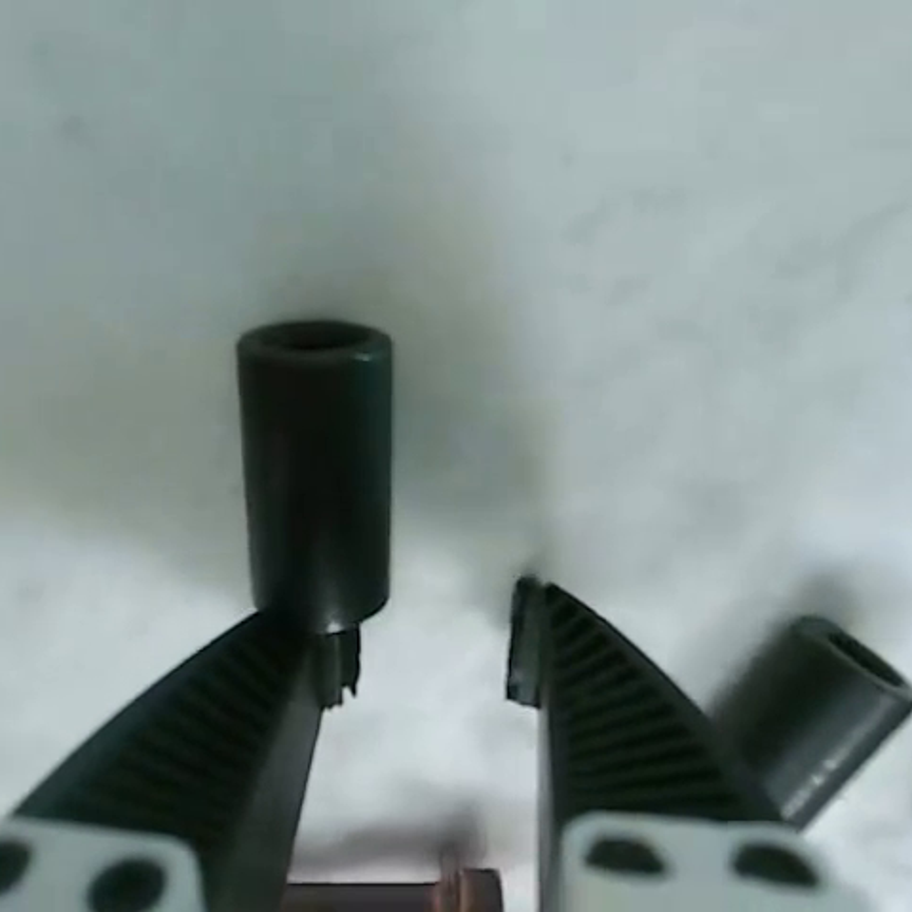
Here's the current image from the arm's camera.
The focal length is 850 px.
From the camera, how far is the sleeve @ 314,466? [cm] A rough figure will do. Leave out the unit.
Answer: 10
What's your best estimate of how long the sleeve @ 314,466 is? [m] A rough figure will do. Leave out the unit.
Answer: 0.04
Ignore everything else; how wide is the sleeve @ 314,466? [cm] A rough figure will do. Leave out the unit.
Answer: 2
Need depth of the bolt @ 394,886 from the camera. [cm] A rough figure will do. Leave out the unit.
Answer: 14
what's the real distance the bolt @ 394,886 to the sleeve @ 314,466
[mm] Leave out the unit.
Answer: 81
